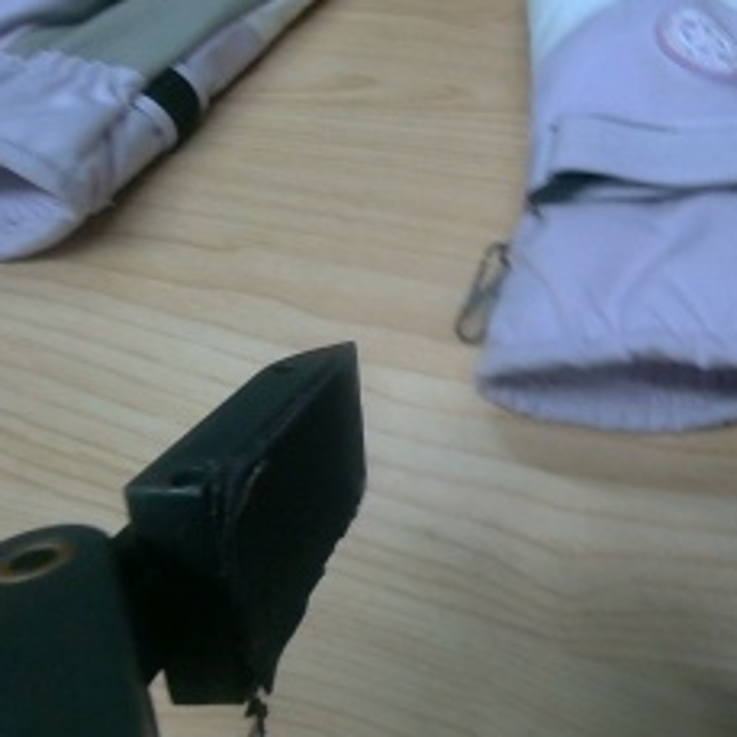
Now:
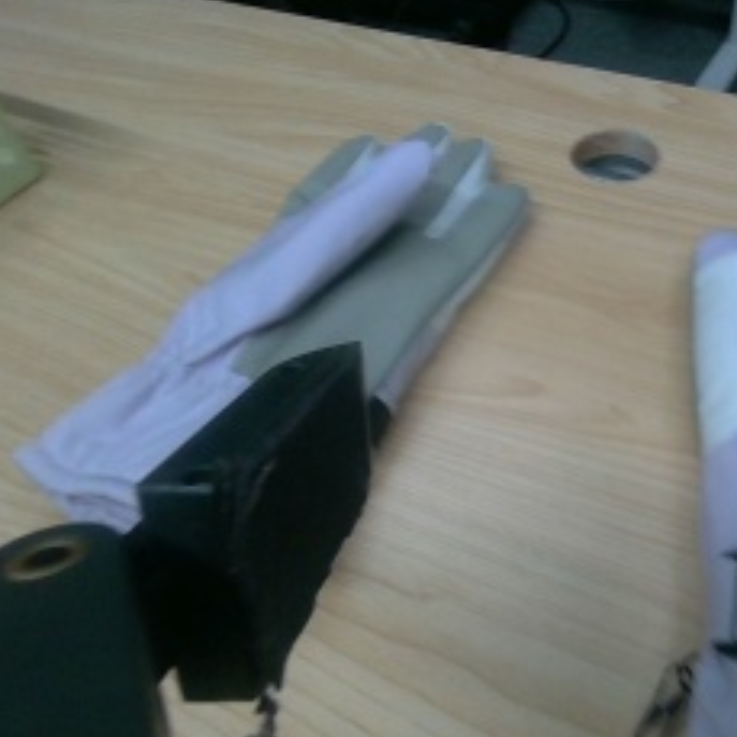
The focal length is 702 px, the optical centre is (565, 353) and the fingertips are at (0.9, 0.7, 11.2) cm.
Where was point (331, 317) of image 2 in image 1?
[125, 8]
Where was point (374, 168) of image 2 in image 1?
out of view
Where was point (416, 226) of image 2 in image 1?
out of view
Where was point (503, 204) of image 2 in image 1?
out of view
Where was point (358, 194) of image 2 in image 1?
out of view
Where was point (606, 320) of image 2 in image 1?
[447, 25]
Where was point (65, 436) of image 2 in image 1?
out of view
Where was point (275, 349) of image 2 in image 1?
[60, 36]
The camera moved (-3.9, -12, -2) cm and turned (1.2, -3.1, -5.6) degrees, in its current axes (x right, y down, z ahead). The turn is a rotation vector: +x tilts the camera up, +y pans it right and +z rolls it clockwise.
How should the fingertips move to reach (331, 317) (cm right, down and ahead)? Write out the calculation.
Same point in image 1: (125, 8)
Lens distortion: small
With the camera's turn undone = (125, 8) rotated by (-1.2, 3.1, 5.6) degrees = (213, -2)
Parallax in y = -2 - 317 = -319 px
Pixels from centre = -2 - 353 = -355 px
Depth = (focal length · move down - pixels from centre · move ahead) / parallax = (702 · (-12) - (-355) · (-2)) / (-319) = (-8424 - 710) / (-319) = -9134 / (-319) = 28.6 cm
Right of the camera = (x - centre x) · depth / focal length = (331 - 565) · 28.6 / 702 = -9.5 cm
Down from the camera = (y - centre y) · depth / focal length = (317 - 353) · 28.6 / 702 = -1.5 cm
From the fingertips = (right, down, depth) - fingertips = (-9.5, -1.5, 28.6) - (0.9, 0.7, 11.2) = (-10.4, -2.2, 17.4) cm
Would closing now pinch that exact spot? no
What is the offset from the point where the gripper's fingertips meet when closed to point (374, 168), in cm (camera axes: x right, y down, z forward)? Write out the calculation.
Same point in image 1: out of view, so can't triangulate
Depth by eye ≈ 29.4 cm
Right of the camera = (x - centre x) · depth / focal length = (374 - 565) · 29.4 / 702 = -8.0 cm
Down from the camera = (y - centre y) · depth / focal length = (168 - 353) · 29.4 / 702 = -7.7 cm
From the fingertips = (right, down, depth) - fingertips = (-8.0, -7.7, 29.4) - (0.9, 0.7, 11.2) = (-8.9, -8.4, 18.2) cm
Would closing now pinch that exact spot? no
